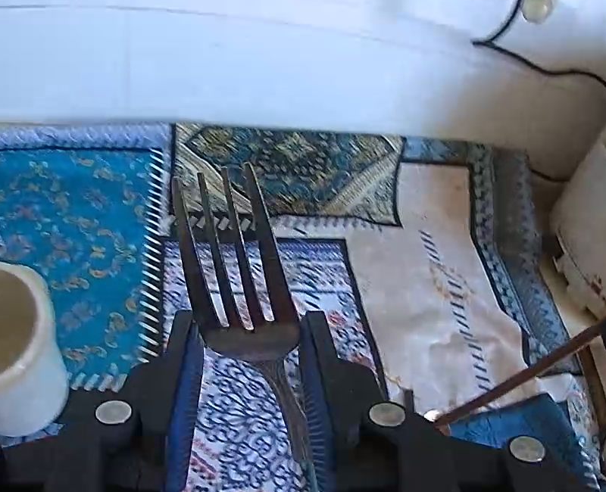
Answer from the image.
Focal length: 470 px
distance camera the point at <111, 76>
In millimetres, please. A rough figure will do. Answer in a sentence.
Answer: The scene depth at the point at <111, 76> is 375 mm.
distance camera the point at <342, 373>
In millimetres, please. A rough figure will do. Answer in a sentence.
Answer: The scene depth at the point at <342, 373> is 97 mm.
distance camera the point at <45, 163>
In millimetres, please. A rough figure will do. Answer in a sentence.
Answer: The scene depth at the point at <45, 163> is 408 mm.
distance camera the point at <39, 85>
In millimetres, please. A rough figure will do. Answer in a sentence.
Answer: The scene depth at the point at <39, 85> is 361 mm.
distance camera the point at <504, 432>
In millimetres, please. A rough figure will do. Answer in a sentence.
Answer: The scene depth at the point at <504, 432> is 352 mm.
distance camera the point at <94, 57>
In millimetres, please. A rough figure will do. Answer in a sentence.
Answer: The scene depth at the point at <94, 57> is 356 mm.
